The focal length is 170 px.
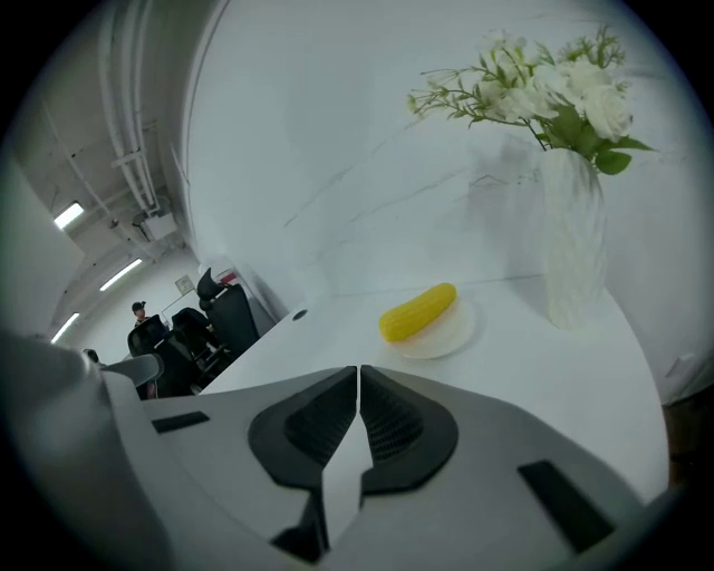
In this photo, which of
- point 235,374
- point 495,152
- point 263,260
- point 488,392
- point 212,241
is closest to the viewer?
point 488,392

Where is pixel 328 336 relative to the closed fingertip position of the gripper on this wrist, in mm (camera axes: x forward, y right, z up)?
(310, -72, -80)

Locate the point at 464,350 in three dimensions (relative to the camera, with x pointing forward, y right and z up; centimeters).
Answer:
(20.9, 14.9, -9.5)

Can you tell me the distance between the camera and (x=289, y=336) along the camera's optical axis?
522mm

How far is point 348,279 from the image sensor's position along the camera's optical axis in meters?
0.541

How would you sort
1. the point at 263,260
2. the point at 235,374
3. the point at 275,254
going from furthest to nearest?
1. the point at 263,260
2. the point at 275,254
3. the point at 235,374

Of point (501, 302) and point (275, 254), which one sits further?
point (275, 254)

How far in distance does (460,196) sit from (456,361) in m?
0.269

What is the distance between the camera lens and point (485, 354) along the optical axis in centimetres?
18.6

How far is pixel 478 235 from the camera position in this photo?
0.270 m

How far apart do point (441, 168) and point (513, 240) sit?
18.0 centimetres

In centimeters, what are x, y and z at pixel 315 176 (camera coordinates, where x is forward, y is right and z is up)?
(38.8, -11.5, 27.8)

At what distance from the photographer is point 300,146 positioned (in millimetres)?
354

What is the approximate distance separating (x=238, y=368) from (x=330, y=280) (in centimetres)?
45.5

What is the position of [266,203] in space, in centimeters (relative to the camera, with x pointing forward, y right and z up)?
(56.3, -35.7, 30.8)

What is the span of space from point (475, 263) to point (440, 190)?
0.520 ft

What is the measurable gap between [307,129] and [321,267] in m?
0.413

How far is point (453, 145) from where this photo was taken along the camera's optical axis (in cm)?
21.0

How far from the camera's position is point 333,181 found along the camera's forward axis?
1.217ft

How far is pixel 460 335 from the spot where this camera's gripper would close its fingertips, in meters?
0.210

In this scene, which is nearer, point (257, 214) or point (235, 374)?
point (235, 374)

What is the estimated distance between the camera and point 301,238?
0.558 meters

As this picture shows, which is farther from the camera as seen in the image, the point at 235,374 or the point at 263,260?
the point at 263,260

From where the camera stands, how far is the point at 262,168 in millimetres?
469

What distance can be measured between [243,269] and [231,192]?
0.682 metres

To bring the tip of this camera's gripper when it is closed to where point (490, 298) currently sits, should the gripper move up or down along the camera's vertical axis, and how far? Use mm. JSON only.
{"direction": "up", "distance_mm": 27}

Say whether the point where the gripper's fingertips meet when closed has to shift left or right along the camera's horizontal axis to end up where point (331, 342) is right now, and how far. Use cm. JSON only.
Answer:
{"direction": "left", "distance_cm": 5.9}
